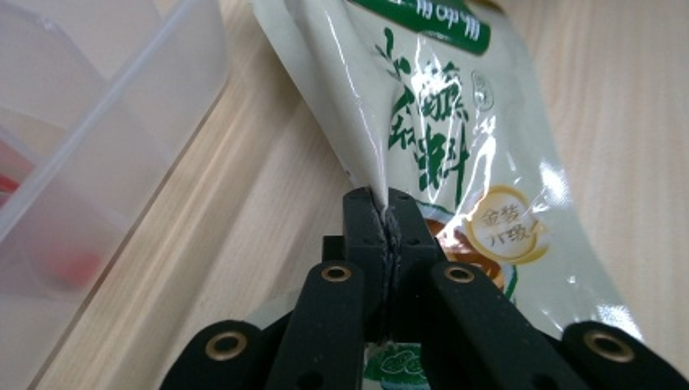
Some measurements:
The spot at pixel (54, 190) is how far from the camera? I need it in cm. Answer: approx. 7.6 centimetres
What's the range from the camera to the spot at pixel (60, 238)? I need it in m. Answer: approx. 0.083 metres
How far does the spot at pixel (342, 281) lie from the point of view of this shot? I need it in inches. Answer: approx. 2.7 inches
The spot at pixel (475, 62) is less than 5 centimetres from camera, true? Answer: no
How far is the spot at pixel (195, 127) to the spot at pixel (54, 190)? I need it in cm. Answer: approx. 6.1 centimetres
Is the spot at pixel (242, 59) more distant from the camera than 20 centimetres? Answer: no
